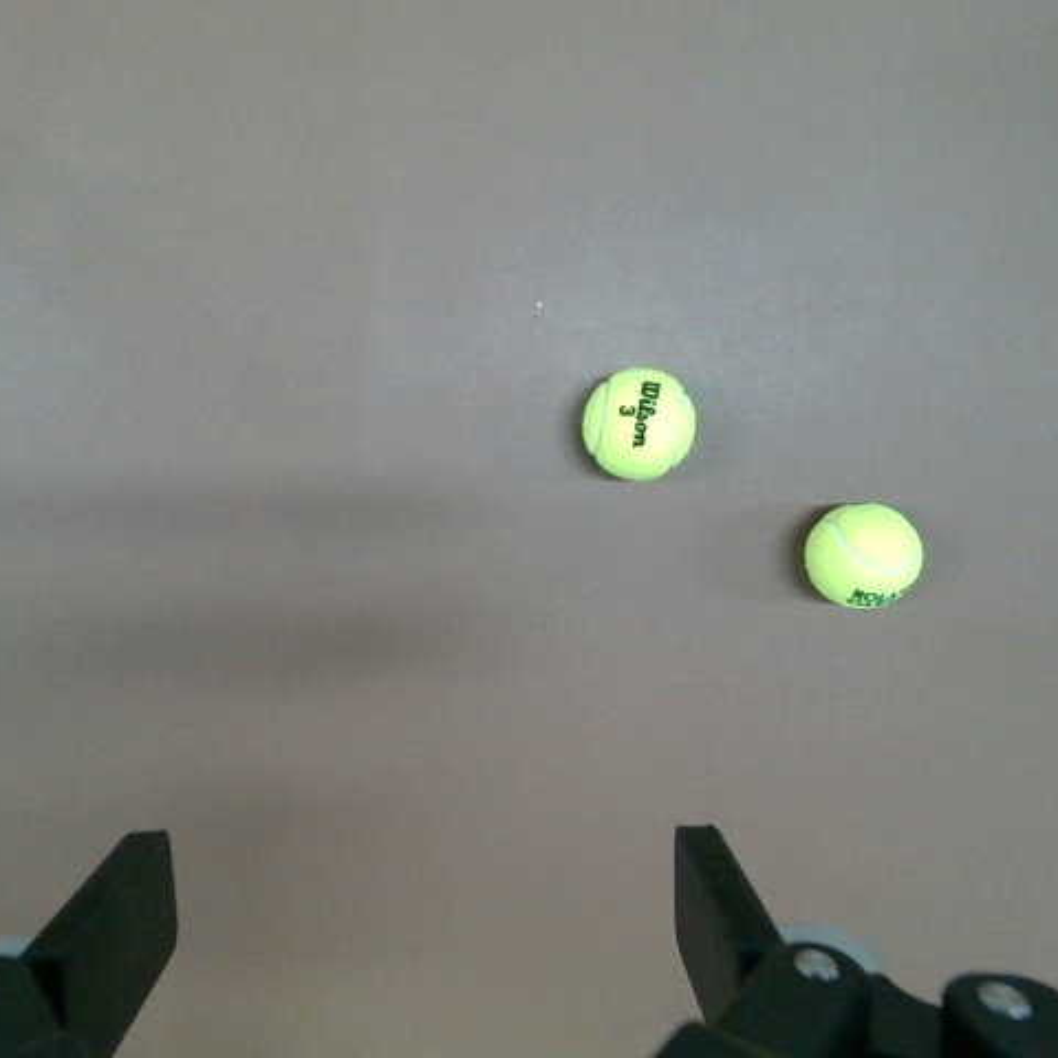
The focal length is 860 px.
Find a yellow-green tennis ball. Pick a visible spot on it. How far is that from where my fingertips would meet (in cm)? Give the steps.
Where the fingertips would meet: at (425, 842), depth: about 16.4 cm
Yellow-green tennis ball: at (860, 549), depth: about 52.0 cm
Forward = object depth - fingertip depth = 52.0 - 16.4 = 35.6 cm
Right of the fingertips: about 24.3 cm
Down from the fingertips: about -4.9 cm
Distance = sqrt(forward^2 + right^2 + down^2) = sqrt(35.6^2 + 24.3^2 + (-4.9)^2) = 43.4 cm
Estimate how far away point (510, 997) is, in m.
0.623
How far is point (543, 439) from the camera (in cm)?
56.6
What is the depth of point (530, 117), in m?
0.536
